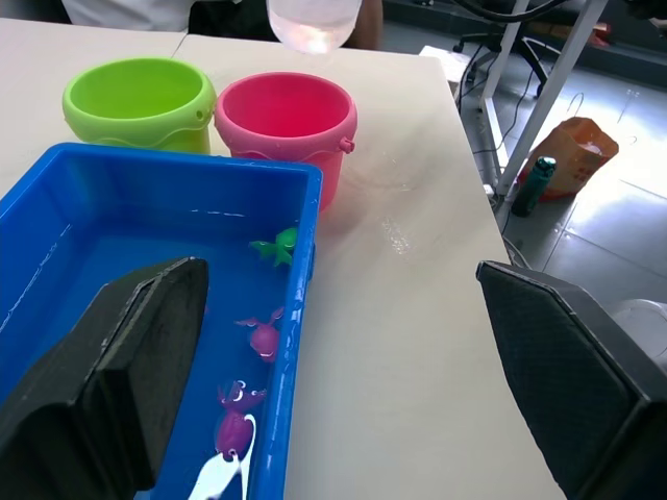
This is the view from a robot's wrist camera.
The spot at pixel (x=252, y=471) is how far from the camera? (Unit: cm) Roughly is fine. Around 22cm.
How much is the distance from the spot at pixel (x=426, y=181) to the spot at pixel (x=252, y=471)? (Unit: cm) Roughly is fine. Around 33cm.
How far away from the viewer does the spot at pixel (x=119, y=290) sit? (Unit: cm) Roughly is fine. Around 7cm.
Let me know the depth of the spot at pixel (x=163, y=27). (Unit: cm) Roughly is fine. Around 87cm.
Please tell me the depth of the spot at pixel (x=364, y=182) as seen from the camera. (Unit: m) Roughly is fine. Around 0.43m.
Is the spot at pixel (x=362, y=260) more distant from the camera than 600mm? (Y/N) N.
